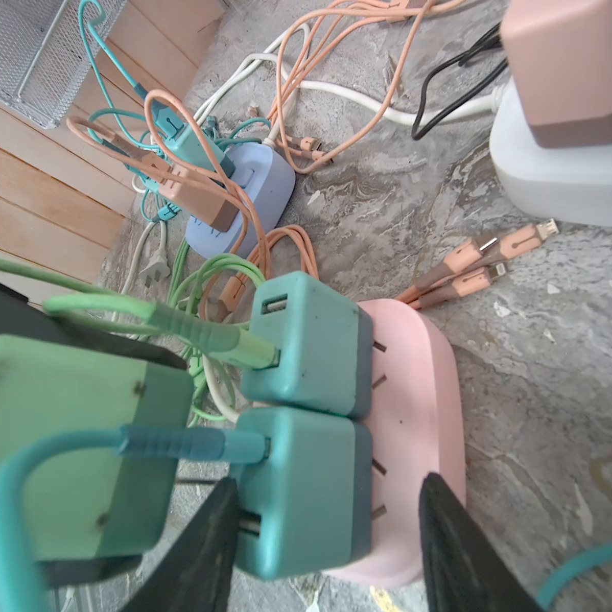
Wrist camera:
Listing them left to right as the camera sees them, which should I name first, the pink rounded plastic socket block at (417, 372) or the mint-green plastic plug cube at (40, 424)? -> the mint-green plastic plug cube
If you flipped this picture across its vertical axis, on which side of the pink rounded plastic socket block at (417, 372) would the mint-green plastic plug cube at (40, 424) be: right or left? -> right
